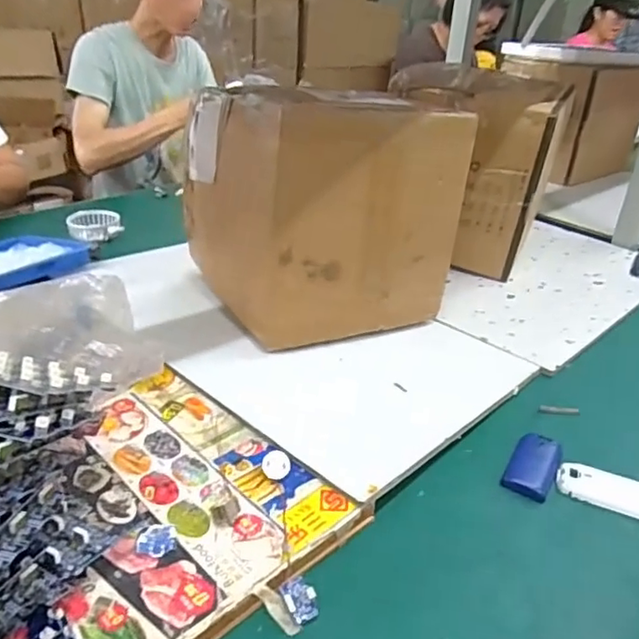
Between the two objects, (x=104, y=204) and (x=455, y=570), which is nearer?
(x=455, y=570)

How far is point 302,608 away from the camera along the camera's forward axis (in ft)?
1.46

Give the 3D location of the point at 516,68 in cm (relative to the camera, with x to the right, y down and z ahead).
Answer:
(51.2, -65.3, 154.1)

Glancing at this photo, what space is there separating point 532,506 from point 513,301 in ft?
1.39

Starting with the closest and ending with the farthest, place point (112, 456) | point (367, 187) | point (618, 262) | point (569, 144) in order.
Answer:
1. point (112, 456)
2. point (367, 187)
3. point (618, 262)
4. point (569, 144)

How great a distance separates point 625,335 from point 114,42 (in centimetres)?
124.8

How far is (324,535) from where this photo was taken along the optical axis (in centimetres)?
49.3

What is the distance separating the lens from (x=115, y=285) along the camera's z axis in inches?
25.13

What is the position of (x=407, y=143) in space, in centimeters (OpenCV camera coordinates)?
(10.1, -20.3, 68.4)

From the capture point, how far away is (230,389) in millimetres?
658

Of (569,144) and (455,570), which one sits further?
(569,144)

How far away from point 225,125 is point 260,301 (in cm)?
21.3

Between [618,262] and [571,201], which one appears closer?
[618,262]

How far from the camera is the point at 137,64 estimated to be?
1437 millimetres

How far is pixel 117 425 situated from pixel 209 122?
15.99 inches

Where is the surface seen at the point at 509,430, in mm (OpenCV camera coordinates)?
(207, 121, 645)

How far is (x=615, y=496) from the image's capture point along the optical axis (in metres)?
0.57

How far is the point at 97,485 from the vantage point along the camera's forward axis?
0.53 metres

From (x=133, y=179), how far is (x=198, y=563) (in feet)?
4.04

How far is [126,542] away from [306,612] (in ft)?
0.50

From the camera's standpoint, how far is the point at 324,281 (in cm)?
70.2

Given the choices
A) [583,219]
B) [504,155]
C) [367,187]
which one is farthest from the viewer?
[583,219]

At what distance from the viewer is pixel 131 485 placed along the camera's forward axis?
52.7 cm
